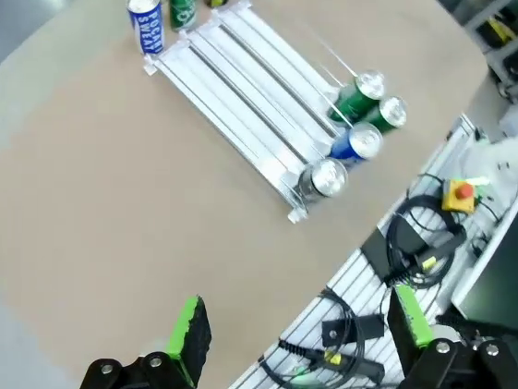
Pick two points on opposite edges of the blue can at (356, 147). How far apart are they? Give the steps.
Real size ≈ 4.7 cm
Opposite edges: (345, 133), (366, 160)
Apparent size = sqrt((366 - 345)^2 + (160 - 133)^2) = 34 px
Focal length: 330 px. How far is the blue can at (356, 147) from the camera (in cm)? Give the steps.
Depth = focal length * real size / apparent size = 330 * 4.7 / 34 = 45.6 cm
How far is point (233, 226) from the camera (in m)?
0.539
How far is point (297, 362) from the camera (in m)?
0.672
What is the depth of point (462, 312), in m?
0.716
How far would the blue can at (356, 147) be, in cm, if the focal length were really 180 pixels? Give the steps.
Depth = focal length * real size / apparent size = 180 * 4.7 / 34 = 24.9 cm
